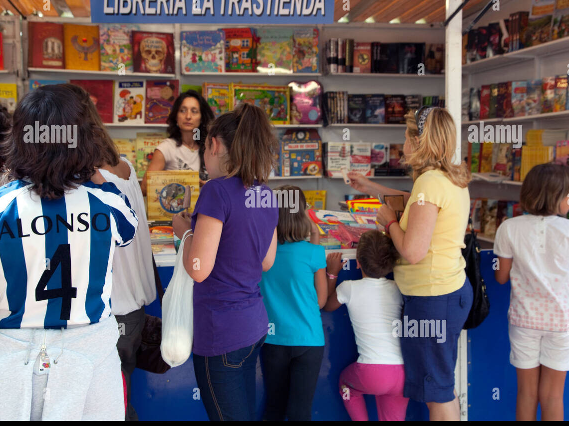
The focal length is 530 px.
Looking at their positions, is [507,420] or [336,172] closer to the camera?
[507,420]

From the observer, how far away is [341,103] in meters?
5.09

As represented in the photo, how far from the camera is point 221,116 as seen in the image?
1.71 metres

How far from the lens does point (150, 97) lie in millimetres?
4786

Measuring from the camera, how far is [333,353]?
2412mm

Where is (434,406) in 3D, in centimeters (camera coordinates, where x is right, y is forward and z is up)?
(60, 213, -78)

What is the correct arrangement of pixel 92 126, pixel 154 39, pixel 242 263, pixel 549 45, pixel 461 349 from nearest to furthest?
pixel 92 126 < pixel 242 263 < pixel 461 349 < pixel 549 45 < pixel 154 39

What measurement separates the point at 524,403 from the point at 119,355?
1.77 metres

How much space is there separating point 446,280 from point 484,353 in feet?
2.37

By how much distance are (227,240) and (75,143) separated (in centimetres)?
54

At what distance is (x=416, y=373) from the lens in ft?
6.93

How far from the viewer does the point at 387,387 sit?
218cm

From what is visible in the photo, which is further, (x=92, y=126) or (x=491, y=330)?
(x=491, y=330)

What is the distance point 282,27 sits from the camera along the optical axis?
494 cm

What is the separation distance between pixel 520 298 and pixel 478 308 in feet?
0.80

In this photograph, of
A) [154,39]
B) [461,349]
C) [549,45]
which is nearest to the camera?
[461,349]

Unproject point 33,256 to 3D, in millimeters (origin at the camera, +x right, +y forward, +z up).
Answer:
(-595, 1242, -102)

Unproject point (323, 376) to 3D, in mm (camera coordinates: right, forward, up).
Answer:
(178, 2409, -746)

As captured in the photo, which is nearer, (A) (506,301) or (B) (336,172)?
(A) (506,301)

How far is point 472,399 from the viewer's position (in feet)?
8.37

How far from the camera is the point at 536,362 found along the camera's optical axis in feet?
7.73

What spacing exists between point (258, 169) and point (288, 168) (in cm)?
344
